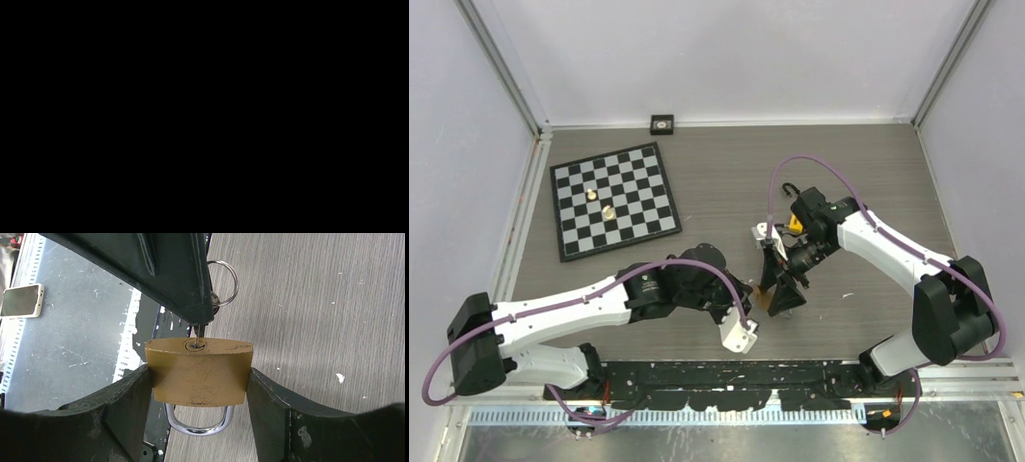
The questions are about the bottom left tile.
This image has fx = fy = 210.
Operator: which one closer to camera, the brass padlock located at 198,373 or the phone located at 21,299? Use a full sentence.
Robot: Of the brass padlock located at 198,373 and the phone located at 21,299, the camera is closer to the brass padlock.
Operator: Give an estimate of the distance between the phone located at 21,299 and the brass padlock located at 198,373. Give it in centimetres. Use a full sentence.
Robot: The phone located at 21,299 and the brass padlock located at 198,373 are 59.1 centimetres apart.
Operator: Confirm or deny: the brass padlock located at 198,373 is wider than 4.7 centimetres.
Robot: Yes
